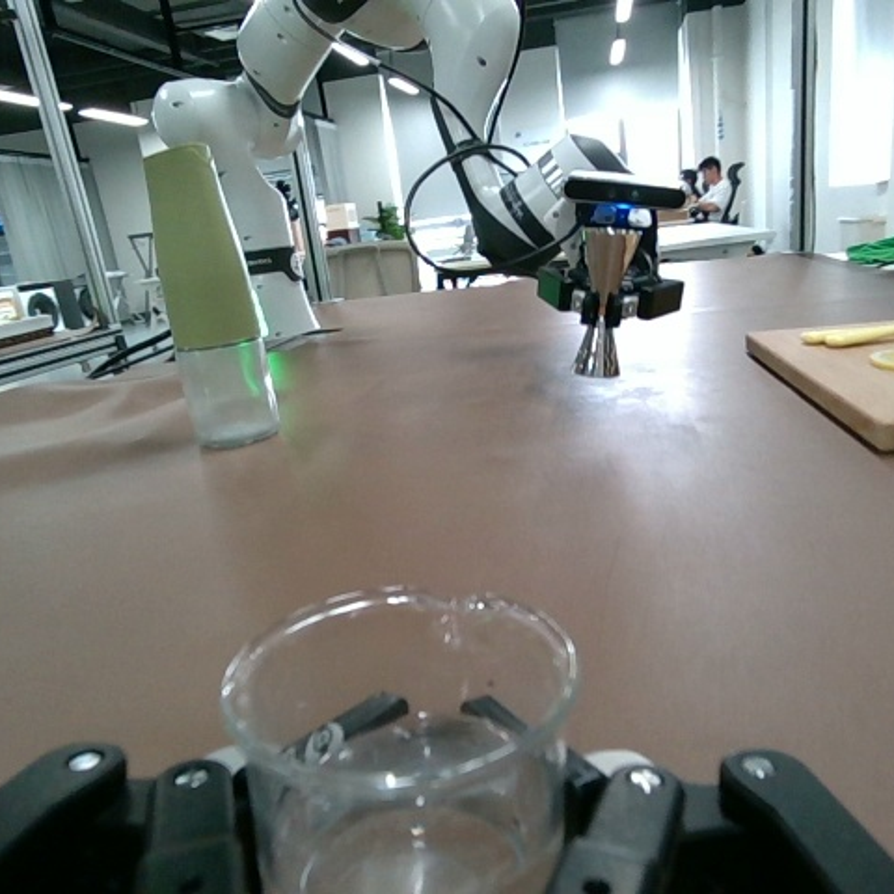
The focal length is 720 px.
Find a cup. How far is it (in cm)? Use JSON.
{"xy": [388, 790], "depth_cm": 10.4}
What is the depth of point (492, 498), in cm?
41.9
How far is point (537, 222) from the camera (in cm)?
72.5
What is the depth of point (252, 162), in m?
1.066
